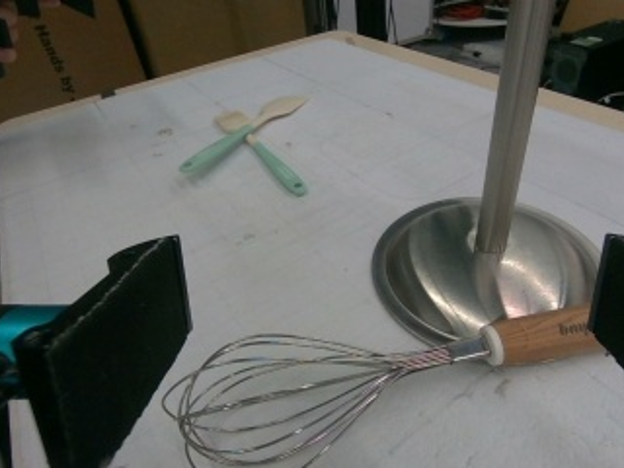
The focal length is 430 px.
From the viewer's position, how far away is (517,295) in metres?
0.238

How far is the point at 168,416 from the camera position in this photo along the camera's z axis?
0.716 ft

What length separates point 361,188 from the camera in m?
0.355

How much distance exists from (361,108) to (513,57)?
1.002ft

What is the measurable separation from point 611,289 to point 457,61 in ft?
8.512

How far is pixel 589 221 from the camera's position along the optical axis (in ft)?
0.934

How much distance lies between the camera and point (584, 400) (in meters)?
0.192

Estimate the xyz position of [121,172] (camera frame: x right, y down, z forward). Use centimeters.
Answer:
(-18.5, -6.0, 42.8)

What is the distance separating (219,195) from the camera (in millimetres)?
372

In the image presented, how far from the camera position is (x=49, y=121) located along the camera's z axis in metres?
0.561

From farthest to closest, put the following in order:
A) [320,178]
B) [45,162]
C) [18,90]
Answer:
[18,90] > [45,162] > [320,178]

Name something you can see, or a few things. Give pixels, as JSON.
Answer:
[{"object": "wire whisk", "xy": [291, 389]}]

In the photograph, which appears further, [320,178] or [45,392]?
[320,178]

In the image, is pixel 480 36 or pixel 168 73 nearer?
pixel 168 73

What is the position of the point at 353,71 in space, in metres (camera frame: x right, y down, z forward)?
(0.059, -0.224, 0.580)

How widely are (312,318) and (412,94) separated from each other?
1.131 feet

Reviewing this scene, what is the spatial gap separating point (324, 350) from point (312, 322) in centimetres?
2.1

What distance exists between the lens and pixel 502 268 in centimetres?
25.6
